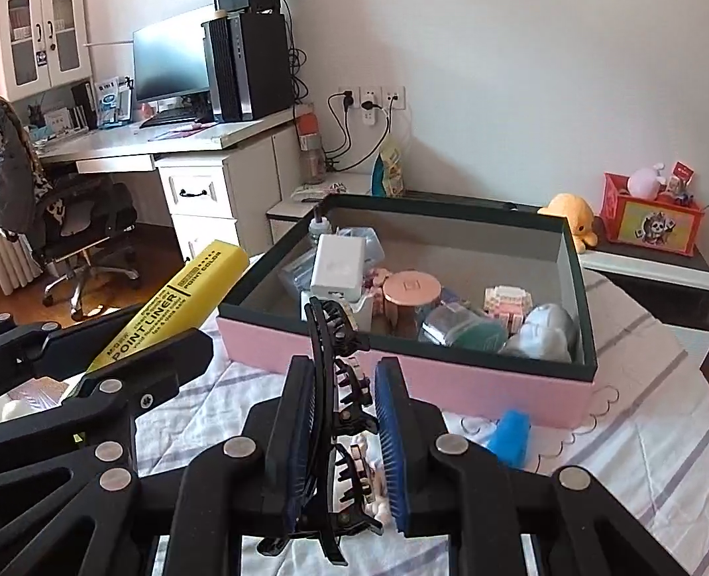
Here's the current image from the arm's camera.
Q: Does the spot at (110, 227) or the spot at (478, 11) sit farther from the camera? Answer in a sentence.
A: The spot at (110, 227) is deeper.
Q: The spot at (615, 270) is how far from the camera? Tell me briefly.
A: Roughly 96.3 cm from the viewpoint.
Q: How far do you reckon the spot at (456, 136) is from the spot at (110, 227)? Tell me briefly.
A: Somewhere around 148.4 cm.
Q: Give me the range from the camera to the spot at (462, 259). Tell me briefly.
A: About 44.3 cm.
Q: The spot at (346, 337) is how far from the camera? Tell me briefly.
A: About 13.3 cm.
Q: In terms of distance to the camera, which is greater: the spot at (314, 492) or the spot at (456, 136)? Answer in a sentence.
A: The spot at (456, 136) lies farther out.
